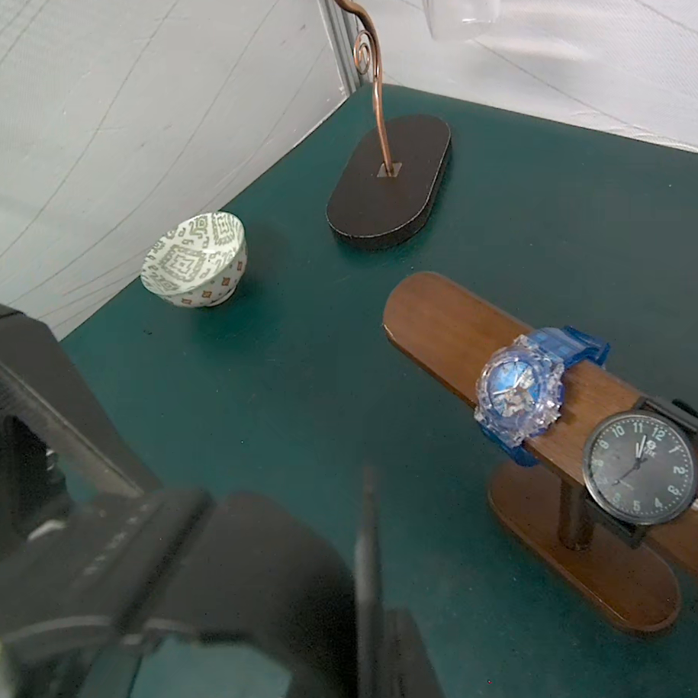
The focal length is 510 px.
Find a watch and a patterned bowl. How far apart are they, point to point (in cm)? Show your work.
Watch: at (518, 388), depth ~ 21.9 cm
Patterned bowl: at (188, 261), depth ~ 59.4 cm
Offset across the image ~ 28.4 cm
Depth offset = 59.4 - 21.9 = 37.5 cm
Straight-line distance = sqrt(offset across the image**2 + depth offset**2) = sqrt(28.4**2 + 37.5**2) = 47.0 cm
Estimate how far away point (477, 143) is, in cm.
63.8
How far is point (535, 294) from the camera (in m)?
0.47
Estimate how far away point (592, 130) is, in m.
0.59
